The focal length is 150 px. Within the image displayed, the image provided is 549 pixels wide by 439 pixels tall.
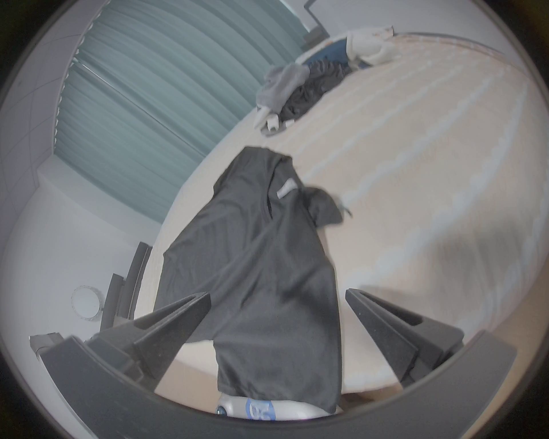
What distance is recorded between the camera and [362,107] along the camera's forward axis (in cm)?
19.5

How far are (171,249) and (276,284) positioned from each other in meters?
0.523

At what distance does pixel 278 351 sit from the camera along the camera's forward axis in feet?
0.355

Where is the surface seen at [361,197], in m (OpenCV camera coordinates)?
(0.087, -0.021, 0.133)

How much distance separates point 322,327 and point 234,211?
241 millimetres

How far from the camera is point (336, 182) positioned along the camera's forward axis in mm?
164

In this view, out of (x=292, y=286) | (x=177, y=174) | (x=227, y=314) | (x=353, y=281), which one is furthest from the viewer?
(x=177, y=174)

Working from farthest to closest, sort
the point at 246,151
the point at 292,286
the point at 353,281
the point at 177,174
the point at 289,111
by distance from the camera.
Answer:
the point at 177,174, the point at 246,151, the point at 289,111, the point at 292,286, the point at 353,281

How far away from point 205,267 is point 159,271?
1.530 feet

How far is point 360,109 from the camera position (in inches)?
7.73

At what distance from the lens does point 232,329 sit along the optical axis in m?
0.152

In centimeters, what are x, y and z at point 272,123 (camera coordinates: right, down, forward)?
(-0.5, -24.3, 33.5)

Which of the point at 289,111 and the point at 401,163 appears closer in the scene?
the point at 401,163

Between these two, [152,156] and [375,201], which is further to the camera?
[152,156]

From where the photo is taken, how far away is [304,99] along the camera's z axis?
0.312 metres

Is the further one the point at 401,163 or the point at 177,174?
the point at 177,174

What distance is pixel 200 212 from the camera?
43.1cm

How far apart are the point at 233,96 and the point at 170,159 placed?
3.521 ft

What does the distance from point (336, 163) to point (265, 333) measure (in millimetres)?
213

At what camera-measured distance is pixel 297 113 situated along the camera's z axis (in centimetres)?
31.6

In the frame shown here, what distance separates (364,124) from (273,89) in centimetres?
23.2

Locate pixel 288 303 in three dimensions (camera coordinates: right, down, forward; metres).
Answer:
(0.013, 0.078, 0.127)

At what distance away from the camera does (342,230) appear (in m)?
0.132
